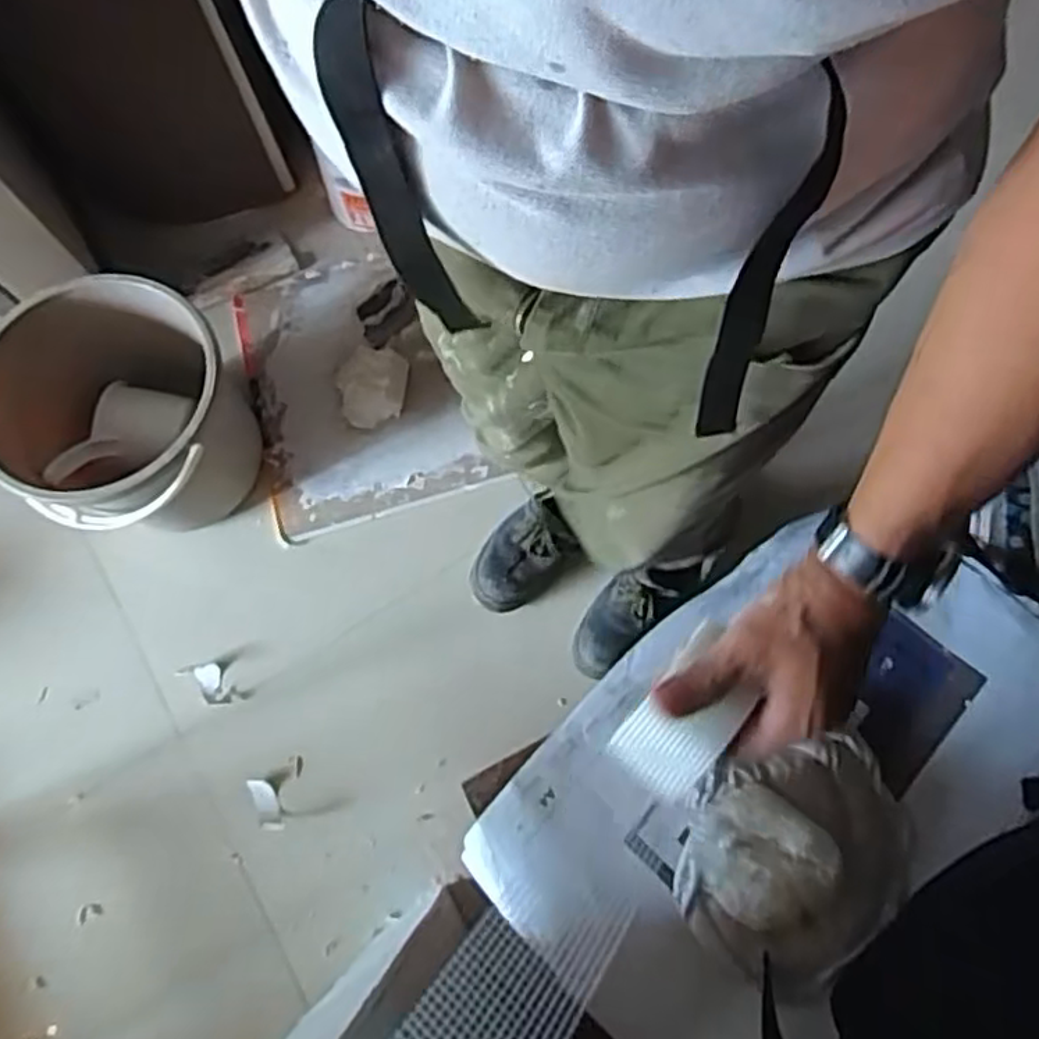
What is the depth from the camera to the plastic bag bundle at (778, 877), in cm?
67.1
